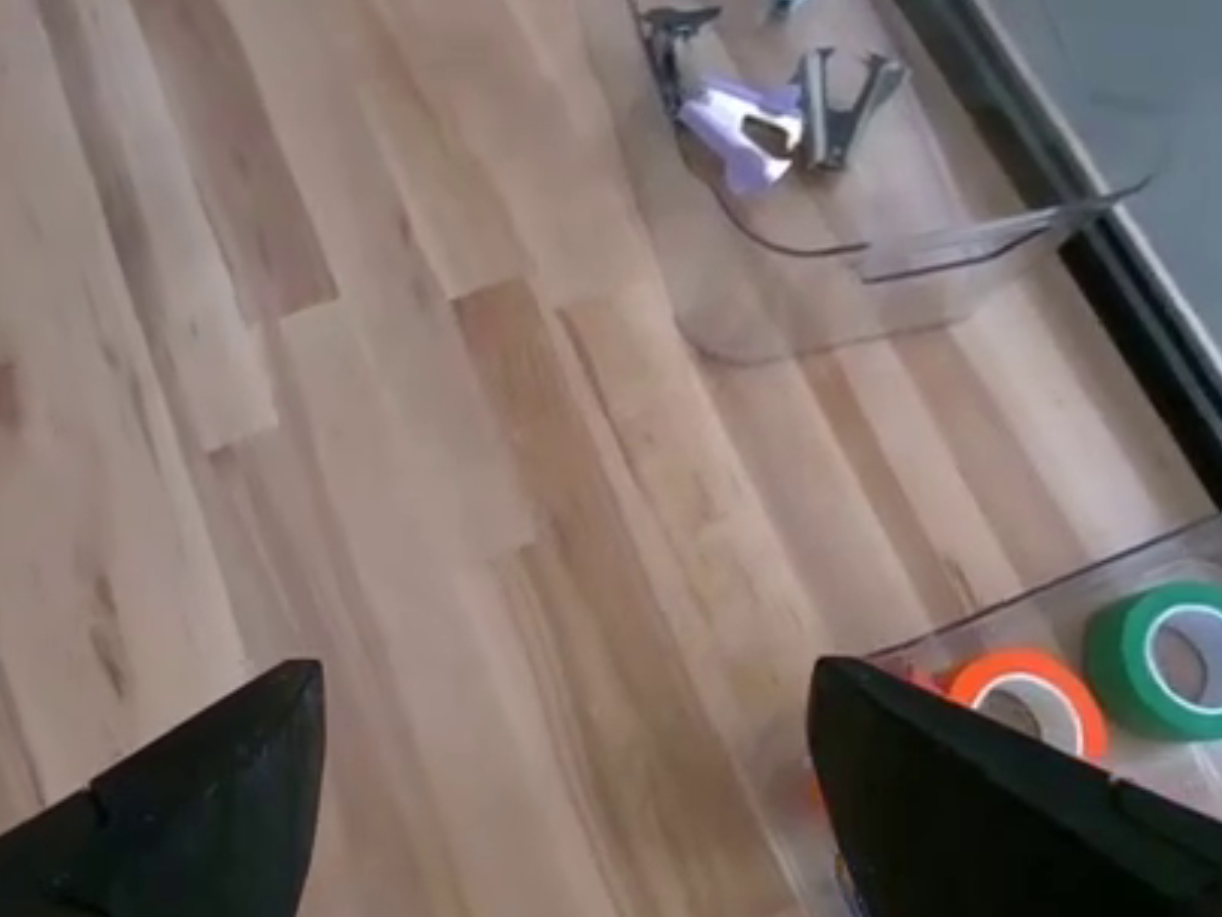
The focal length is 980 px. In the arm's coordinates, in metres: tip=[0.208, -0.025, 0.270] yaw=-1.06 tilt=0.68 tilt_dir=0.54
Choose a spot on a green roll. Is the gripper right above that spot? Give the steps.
Green roll: pixel (1190, 655)
Going straight down, the gripper lands at: (533, 805)
Error right in the picture ~ 0.259 m
Error up in the picture ~ 0.057 m
Picture right, in the arm's axes = (cos(yaw), sin(yaw)) = (cos(-1.06), sin(-1.06)) = (0.489, -0.872)
Picture up, in the arm's axes = (-sin(yaw), cos(yaw)) = (0.872, 0.489)
Move = error right * picture right + error up * picture up = 0.259 * (0.489, -0.872) + 0.057 * (0.872, 0.489) = (0.176, -0.198) m
Goal = tip + move = (0.208, -0.025) + (0.176, -0.198) = (0.384, -0.223) m
Length of the move = sqrt(0.176**2 + (-0.198)**2) = 0.265 m
Lined up (within 0.02 m)? 0.265 >= 0.02, so no
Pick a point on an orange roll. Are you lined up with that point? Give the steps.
Orange roll: pixel (1032, 694)
Going straight down, the gripper lands at: (533, 805)
Error right in the picture ~ 0.194 m
Error up in the picture ~ 0.041 m
Picture right, in the arm's axes = (cos(yaw), sin(yaw)) = (cos(-1.06), sin(-1.06)) = (0.489, -0.872)
Picture up, in the arm's axes = (-sin(yaw), cos(yaw)) = (0.872, 0.489)
Move = error right * picture right + error up * picture up = 0.194 * (0.489, -0.872) + 0.041 * (0.872, 0.489) = (0.131, -0.149) m
Goal = tip + move = (0.208, -0.025) + (0.131, -0.149) = (0.339, -0.174) m
Length of the move = sqrt(0.131**2 + (-0.149)**2) = 0.198 m
Lined up (within 0.02 m)? 0.198 >= 0.02, so no
